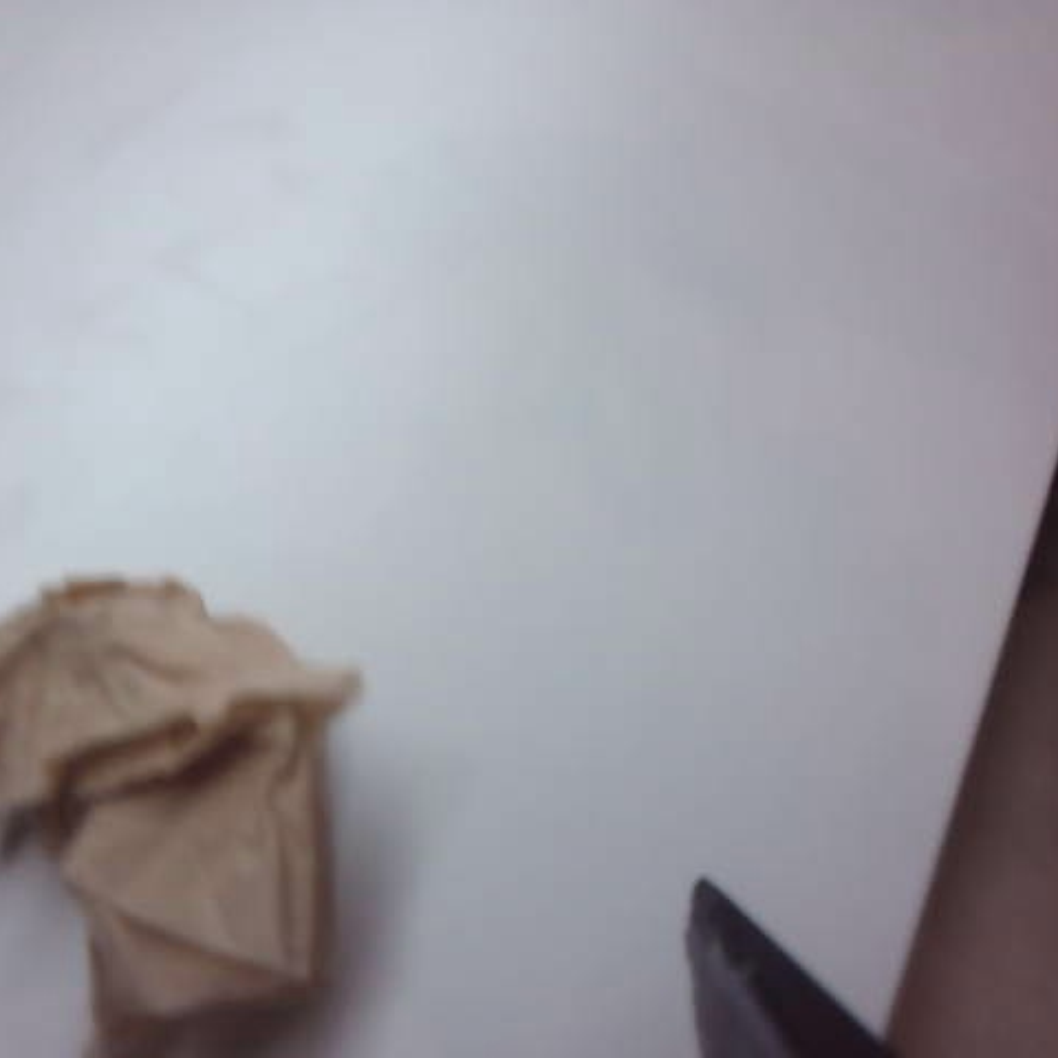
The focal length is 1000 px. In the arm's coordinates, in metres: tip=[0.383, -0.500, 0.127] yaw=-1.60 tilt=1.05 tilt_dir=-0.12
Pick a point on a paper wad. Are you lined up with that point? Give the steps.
Paper wad: pixel (139, 726)
Where the gripper would land, going straight down: (266, 993)
Error right in the picture ≈ -0.022 m
Error up in the picture ≈ 0.034 m
Picture right, in the arm's axes = (cos(yaw), sin(yaw)) = (cos(-1.60), sin(-1.60)) = (-0.029, -1.000)
Picture up, in the arm's axes = (-sin(yaw), cos(yaw)) = (1.000, -0.029)
Move = error right × picture right + error up × picture up = -0.022 × (-0.029, -1.000) + 0.034 × (1.000, -0.029) = (0.035, 0.021) m
Target = tip + move = (0.383, -0.500) + (0.035, 0.021) = (0.418, -0.479) m
Distance to move = √(0.035² + 0.021²) = 0.041 m
Lined up (within 0.02 m)? 0.041 ≥ 0.02, so no
